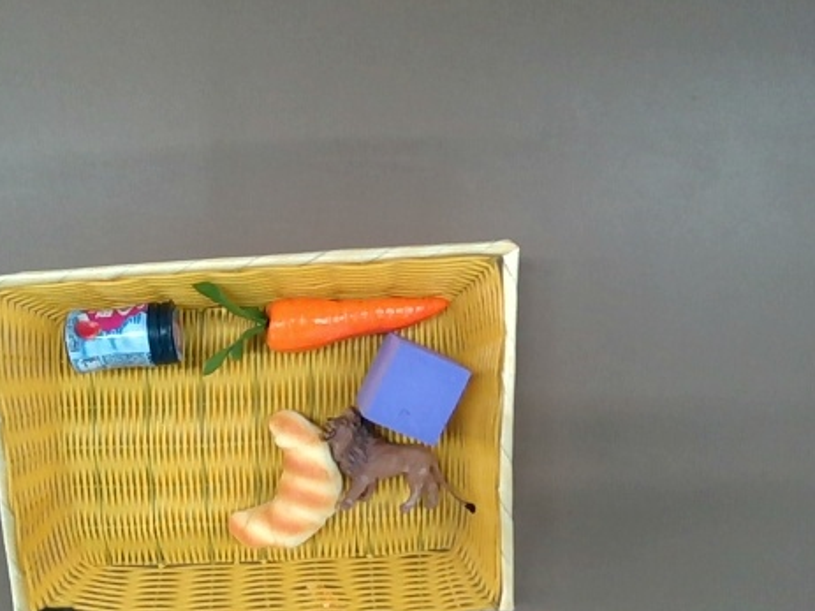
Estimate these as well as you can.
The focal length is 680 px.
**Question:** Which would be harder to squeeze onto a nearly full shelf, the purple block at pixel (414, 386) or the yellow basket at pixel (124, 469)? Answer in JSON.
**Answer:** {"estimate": "the yellow basket"}

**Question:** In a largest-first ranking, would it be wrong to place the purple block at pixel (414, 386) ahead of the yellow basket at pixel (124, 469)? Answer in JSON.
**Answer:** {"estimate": "yes"}

